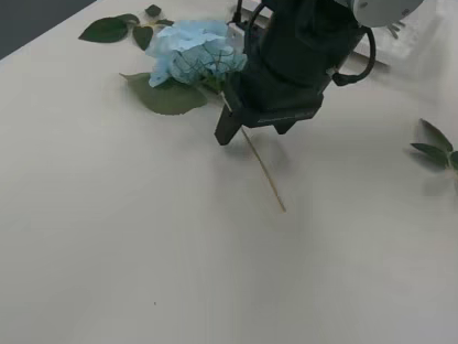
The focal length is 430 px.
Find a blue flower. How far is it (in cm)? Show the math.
Position in the image: (183, 52)
Endpoints: (194, 21), (198, 83)
Size in pixels = √((198 − 194)² + (83 − 21)²) = 62 px
Real size ≈ 8.0 cm
Distance = focal length × real size ÷ size in pixels = 430 × 8.0 ÷ 62 = 55.5 cm
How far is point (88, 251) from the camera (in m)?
0.421
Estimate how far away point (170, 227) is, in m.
0.457
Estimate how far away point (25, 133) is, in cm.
50.4
